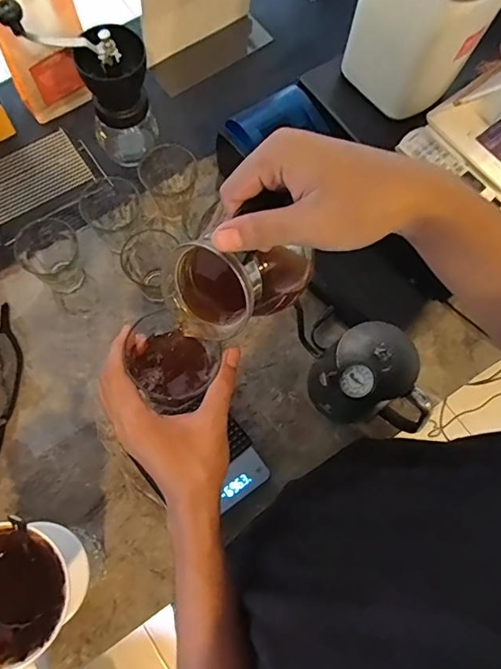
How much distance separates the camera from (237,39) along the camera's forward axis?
32.49 inches

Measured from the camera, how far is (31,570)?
387 millimetres

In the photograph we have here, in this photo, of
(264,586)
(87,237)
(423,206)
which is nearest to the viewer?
(423,206)

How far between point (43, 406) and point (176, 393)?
29.6 centimetres

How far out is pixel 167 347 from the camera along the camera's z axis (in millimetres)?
398

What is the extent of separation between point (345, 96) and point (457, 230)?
0.455 metres

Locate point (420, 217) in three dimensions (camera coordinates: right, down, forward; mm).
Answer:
(100, -68, 283)

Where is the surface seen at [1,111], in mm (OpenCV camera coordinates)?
(-365, -324, 667)

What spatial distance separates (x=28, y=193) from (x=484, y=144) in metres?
0.614

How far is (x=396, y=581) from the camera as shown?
0.713ft

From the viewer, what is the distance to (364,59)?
615mm

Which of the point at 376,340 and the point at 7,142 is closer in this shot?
the point at 376,340

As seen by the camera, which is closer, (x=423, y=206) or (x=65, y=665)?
(x=423, y=206)

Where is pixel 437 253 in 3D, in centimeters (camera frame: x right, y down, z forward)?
(12.6, -5.3, 32.2)

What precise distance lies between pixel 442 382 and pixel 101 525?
489 mm

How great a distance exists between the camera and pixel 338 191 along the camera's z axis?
27.7 centimetres

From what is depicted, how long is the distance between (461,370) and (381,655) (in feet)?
1.682

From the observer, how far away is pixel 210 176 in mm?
712

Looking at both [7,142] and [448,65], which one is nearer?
[448,65]

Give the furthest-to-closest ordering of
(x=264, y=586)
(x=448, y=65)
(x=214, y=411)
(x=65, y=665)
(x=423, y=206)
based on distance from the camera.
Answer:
(x=448, y=65) → (x=65, y=665) → (x=214, y=411) → (x=264, y=586) → (x=423, y=206)

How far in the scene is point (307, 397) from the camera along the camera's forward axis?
2.004 feet

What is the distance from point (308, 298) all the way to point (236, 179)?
0.386 meters

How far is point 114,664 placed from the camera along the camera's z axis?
1.237m
